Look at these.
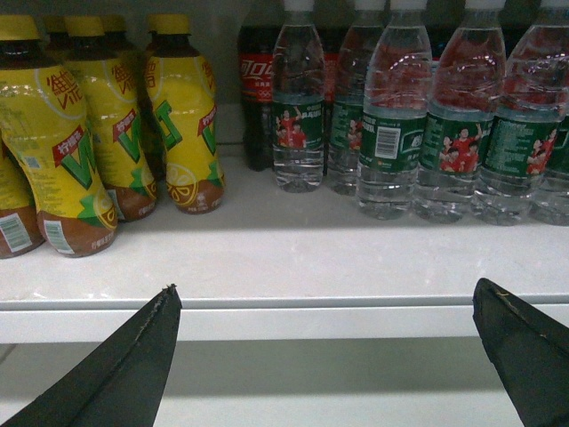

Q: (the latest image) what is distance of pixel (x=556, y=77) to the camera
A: approx. 12.5 inches
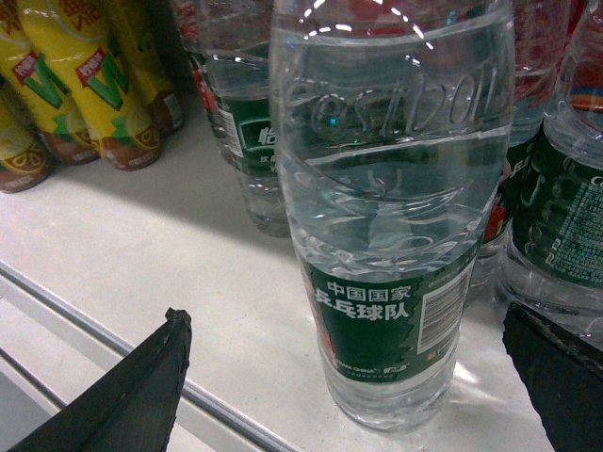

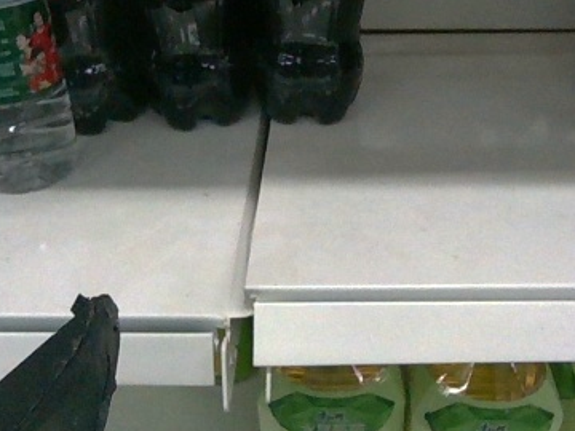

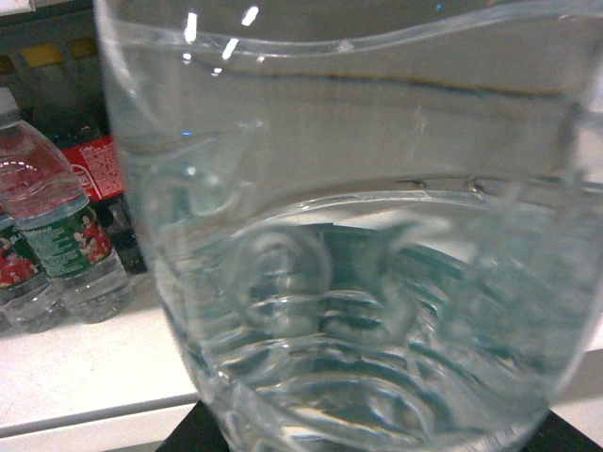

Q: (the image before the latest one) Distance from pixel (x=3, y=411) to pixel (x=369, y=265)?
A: approx. 9.8 inches
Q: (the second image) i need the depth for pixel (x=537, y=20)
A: approx. 5.0 inches
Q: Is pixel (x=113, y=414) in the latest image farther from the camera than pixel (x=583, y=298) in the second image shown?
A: yes
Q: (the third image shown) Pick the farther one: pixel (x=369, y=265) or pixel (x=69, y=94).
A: pixel (x=69, y=94)
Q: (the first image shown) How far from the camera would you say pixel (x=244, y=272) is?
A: approx. 12.9 inches
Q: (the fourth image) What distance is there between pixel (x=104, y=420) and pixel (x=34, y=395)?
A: approx. 2.9 inches
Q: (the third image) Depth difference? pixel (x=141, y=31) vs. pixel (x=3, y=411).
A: approx. 13.7 inches
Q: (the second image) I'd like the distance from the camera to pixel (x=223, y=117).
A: approx. 9.3 inches
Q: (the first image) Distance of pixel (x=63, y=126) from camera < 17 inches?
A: yes
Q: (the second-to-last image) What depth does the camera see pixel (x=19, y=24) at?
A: approx. 13.6 inches
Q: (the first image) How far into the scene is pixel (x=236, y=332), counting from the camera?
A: approx. 11.5 inches
